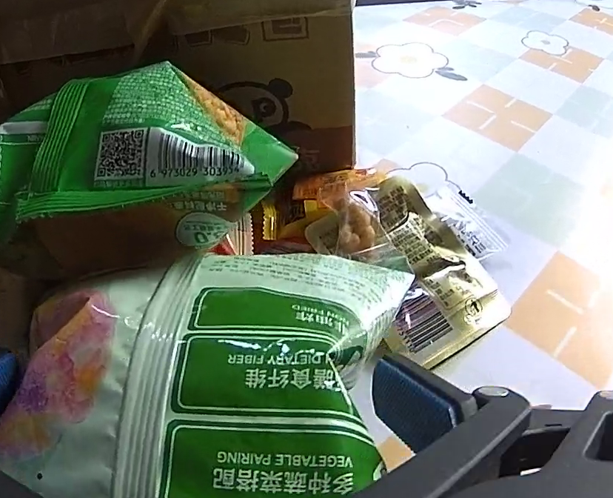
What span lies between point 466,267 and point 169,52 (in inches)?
6.46

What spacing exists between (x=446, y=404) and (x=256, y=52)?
0.615 ft

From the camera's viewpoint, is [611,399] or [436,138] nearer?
[611,399]

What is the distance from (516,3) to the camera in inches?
18.13

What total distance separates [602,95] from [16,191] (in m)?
0.37

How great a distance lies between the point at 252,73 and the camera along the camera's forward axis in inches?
9.67

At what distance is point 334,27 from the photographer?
0.758 ft

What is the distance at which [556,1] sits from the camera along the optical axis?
0.46 m

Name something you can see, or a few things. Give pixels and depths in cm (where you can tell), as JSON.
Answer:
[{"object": "dark green bag", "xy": [109, 171], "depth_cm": 15.6}, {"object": "pale green bag", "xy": [258, 378]}]

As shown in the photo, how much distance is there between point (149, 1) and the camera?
0.653 ft

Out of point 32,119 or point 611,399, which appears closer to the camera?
point 611,399

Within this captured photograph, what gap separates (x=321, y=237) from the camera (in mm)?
252

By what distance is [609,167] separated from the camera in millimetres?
290

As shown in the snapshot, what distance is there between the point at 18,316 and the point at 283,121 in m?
0.15

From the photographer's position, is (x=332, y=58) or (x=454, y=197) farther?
(x=454, y=197)

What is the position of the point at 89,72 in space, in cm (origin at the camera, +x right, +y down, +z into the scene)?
(-9.7, -8.1, 23.0)

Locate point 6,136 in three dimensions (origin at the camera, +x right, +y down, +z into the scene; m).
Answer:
(-0.098, -0.037, 0.160)

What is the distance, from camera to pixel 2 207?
6.17 inches
